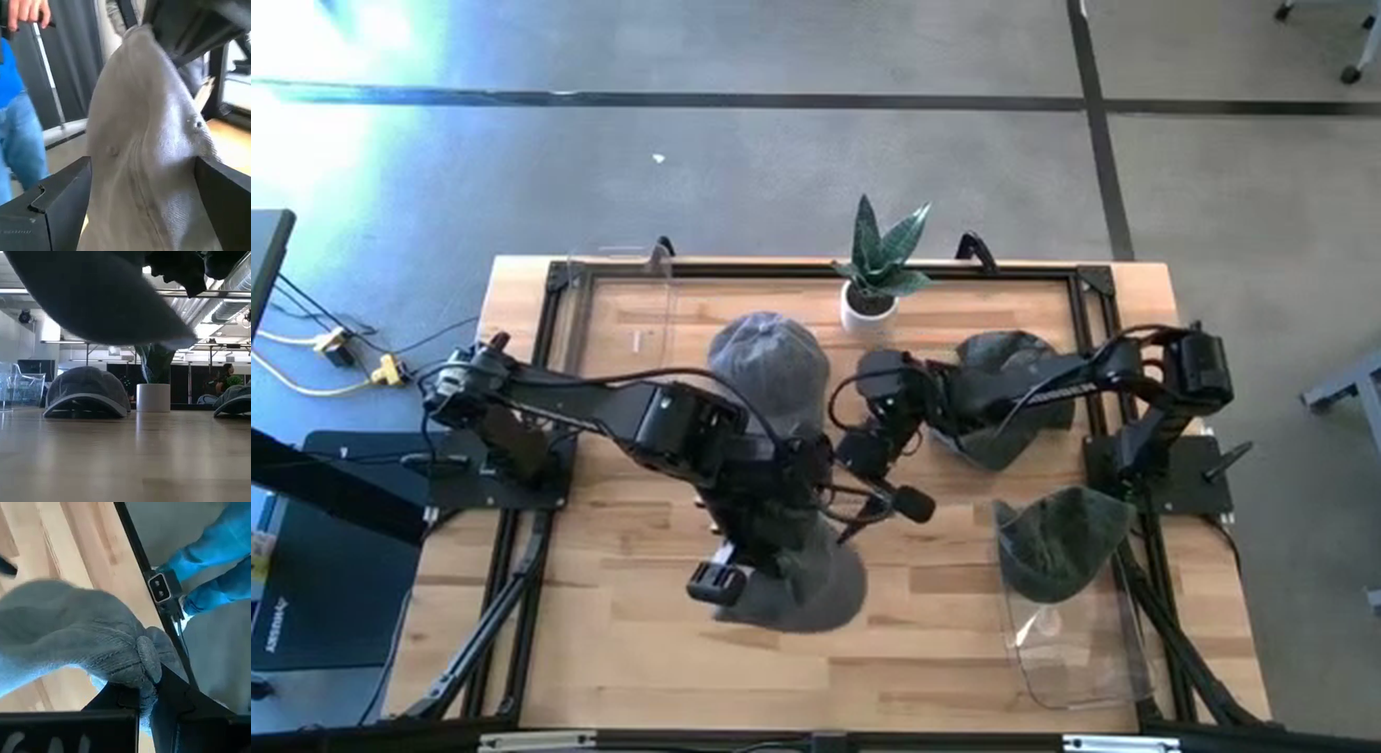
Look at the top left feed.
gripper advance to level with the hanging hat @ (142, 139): 1.1 centimeters
